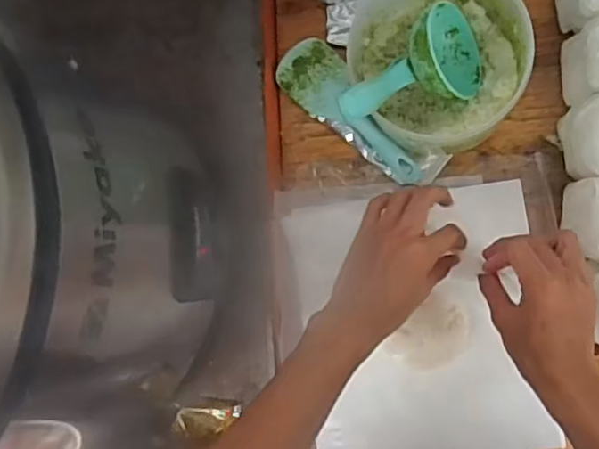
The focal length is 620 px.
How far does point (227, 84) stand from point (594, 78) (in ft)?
1.202

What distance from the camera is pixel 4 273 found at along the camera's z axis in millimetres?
330

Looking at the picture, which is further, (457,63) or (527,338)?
(457,63)

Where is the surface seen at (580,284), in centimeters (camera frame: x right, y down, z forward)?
(22.7, 4.9, 48.5)

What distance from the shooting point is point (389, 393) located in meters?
0.644

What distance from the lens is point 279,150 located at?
2.264 ft

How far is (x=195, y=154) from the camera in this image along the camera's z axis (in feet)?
2.144

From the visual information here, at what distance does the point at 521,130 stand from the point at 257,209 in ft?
0.958

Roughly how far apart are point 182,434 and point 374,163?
33.9 centimetres

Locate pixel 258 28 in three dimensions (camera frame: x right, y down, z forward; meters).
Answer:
(-0.041, -0.208, 0.659)

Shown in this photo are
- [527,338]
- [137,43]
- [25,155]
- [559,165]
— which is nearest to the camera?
[25,155]

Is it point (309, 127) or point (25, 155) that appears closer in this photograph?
point (25, 155)

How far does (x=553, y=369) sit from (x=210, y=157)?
15.17 inches

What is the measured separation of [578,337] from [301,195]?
0.316 m

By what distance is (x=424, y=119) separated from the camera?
62.9 centimetres

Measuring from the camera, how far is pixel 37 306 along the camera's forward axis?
0.347 metres

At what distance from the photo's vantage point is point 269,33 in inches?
27.19

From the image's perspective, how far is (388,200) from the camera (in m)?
0.552

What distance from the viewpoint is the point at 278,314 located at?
0.638 m

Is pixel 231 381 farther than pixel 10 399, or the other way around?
pixel 231 381

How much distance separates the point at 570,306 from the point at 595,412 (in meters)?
0.080

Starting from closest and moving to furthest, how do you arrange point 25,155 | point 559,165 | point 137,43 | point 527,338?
point 25,155, point 527,338, point 559,165, point 137,43

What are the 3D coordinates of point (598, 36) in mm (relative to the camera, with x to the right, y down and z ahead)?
(280, -176, 555)
